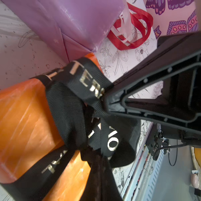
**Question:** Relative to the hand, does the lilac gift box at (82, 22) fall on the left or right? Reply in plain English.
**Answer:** The lateral correction needed for the lilac gift box at (82, 22) is to the left.

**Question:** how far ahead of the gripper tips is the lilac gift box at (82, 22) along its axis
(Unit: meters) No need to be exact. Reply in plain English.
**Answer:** Counting only the direction the gripper points, the lilac gift box at (82, 22) is ahead of the jaw tips by 0.10 meters.

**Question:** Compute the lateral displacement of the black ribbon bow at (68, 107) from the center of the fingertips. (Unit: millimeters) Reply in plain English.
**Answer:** The left/right displacement of the black ribbon bow at (68, 107) relative to the tool tip is 25 millimeters left.

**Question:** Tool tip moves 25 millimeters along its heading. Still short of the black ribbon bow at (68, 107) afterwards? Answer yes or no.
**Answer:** no

